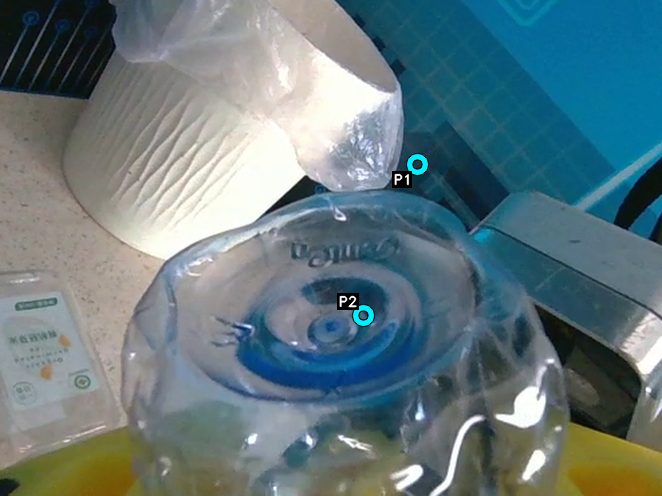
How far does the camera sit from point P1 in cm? 69.7
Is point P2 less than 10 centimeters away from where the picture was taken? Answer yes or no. Yes
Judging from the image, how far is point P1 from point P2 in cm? 64.5
